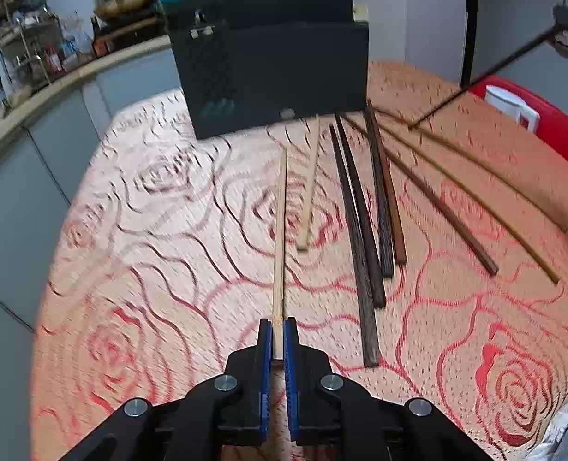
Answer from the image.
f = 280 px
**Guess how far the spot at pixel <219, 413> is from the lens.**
Roughly 0.063 m

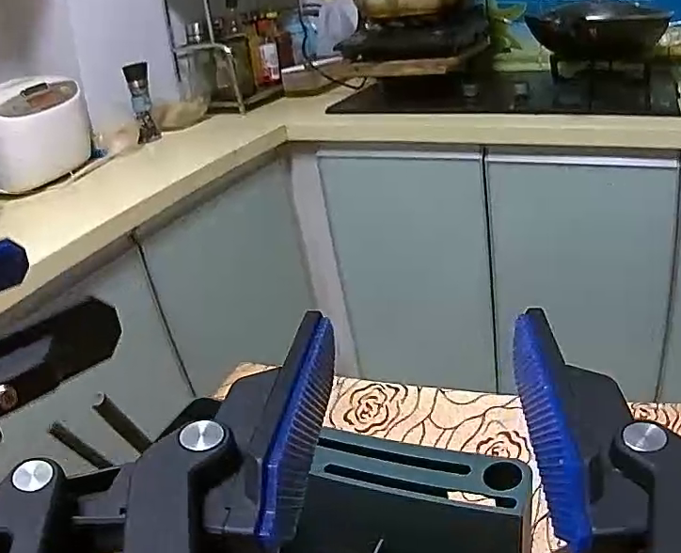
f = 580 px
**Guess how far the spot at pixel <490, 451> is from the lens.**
Roughly 0.485 m

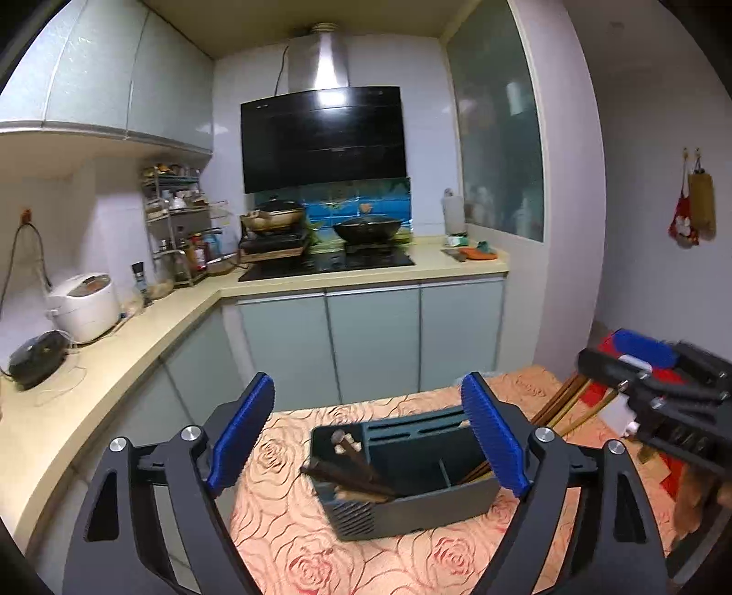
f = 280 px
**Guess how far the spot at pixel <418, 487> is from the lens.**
Roughly 0.285 m

